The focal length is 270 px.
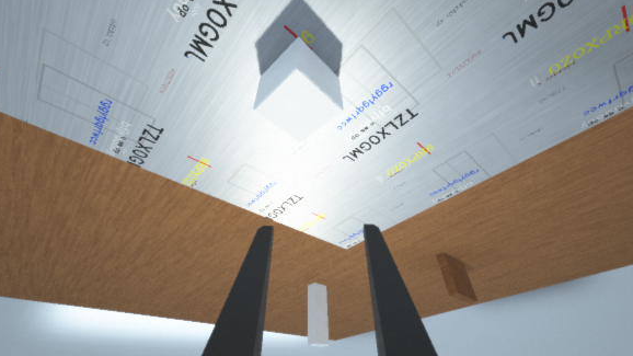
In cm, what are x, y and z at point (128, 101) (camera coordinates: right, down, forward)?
(-15.1, -6.2, 22.3)

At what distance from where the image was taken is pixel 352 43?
190 mm

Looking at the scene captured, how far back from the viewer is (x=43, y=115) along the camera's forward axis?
0.764ft

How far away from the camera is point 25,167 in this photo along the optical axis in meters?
1.542

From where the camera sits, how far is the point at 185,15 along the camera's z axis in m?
0.176

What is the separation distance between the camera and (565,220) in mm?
2131

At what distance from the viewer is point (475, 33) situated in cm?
18.5

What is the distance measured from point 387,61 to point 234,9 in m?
0.110

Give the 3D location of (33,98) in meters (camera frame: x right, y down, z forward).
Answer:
(-0.221, -0.063, 0.220)

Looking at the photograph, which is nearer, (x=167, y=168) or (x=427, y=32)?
(x=427, y=32)

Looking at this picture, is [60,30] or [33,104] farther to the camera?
[33,104]

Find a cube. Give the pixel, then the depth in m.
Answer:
(299, 92), 0.171 m

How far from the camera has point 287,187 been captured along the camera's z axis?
31.3 cm

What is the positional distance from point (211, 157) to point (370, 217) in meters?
0.214

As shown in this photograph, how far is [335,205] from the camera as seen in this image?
342 millimetres

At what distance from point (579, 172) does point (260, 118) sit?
225.5 cm

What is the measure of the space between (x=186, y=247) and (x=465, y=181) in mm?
2419
